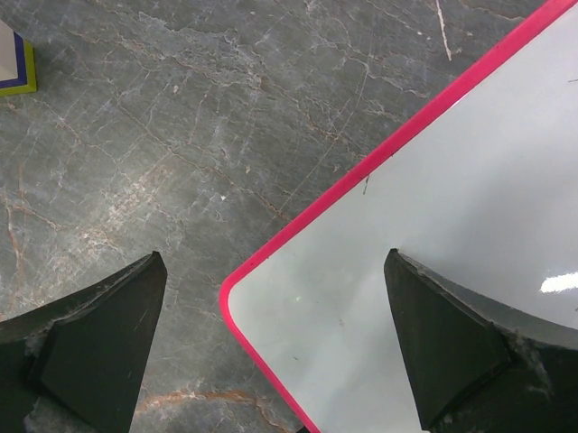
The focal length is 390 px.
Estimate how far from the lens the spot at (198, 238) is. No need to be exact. Looks like 248 millimeters.
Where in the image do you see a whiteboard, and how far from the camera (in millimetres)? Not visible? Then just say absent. (485, 180), 131 millimeters
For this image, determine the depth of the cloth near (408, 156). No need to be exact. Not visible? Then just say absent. absent
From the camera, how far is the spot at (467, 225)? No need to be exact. It's about 139 millimeters away.
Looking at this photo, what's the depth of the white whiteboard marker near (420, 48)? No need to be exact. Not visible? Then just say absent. absent
